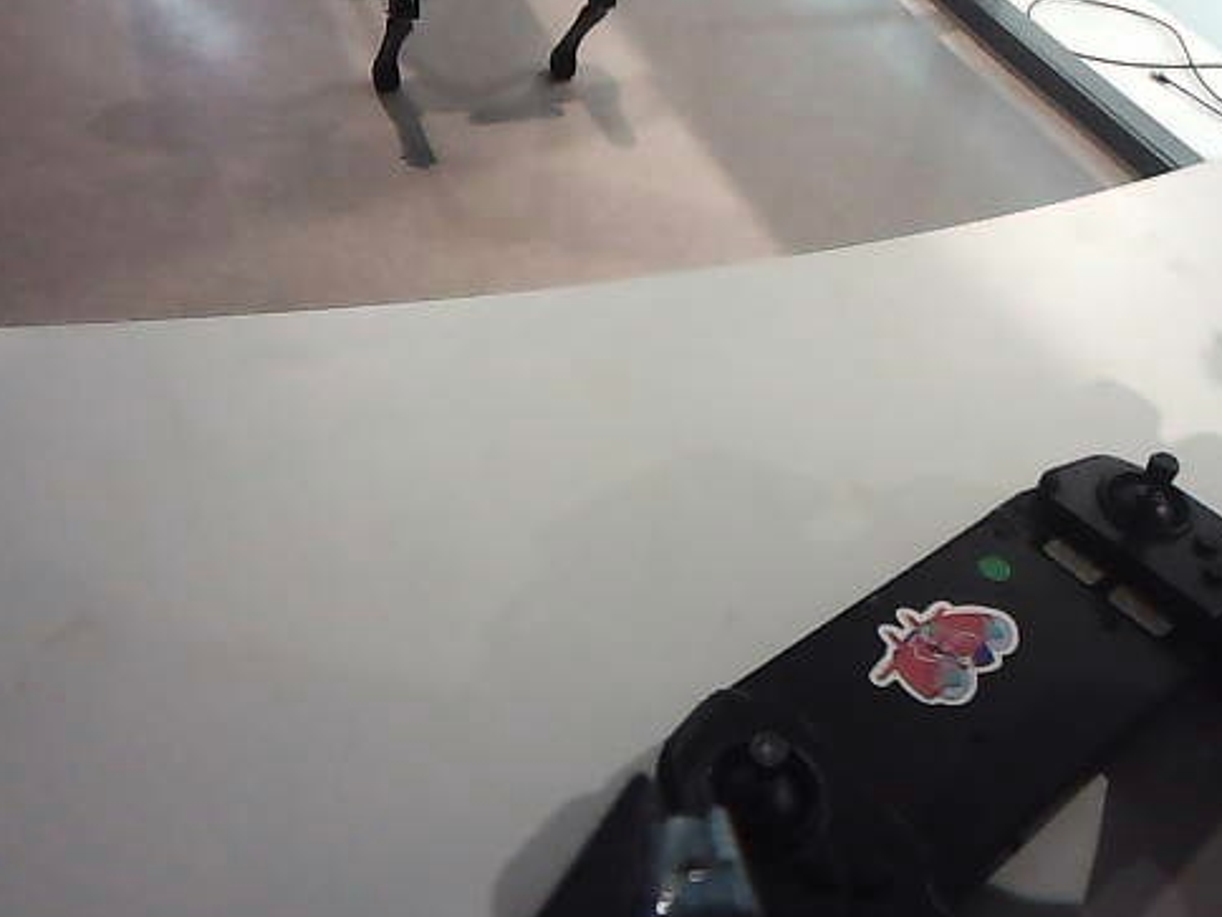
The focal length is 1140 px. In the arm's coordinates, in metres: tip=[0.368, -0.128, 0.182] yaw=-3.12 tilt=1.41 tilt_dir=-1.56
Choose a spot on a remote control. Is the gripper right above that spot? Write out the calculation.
Remote control: at (1006, 665)
Spot straight below the gripper: below the picture
Error right in the picture ≈ 0.095 m
Error up in the picture ≈ 0.161 m
Picture right, in the arm's axes = (cos(yaw), sin(yaw)) = (cos(-3.12), sin(-3.12)) = (-1.000, -0.022)
Picture up, in the arm's axes = (-sin(yaw), cos(yaw)) = (0.022, -1.000)
Move = error right * picture right + error up * picture up = 0.095 * (-1.000, -0.022) + 0.161 * (0.022, -1.000) = (-0.091, -0.163) m
Target = tip + move = (0.368, -0.128) + (-0.091, -0.163) = (0.277, -0.291) m
Distance to move = sqrt((-0.091)^2 + (-0.163)^2) = 0.187 m
Lined up (within 0.02 m)? 0.187 >= 0.02, so no
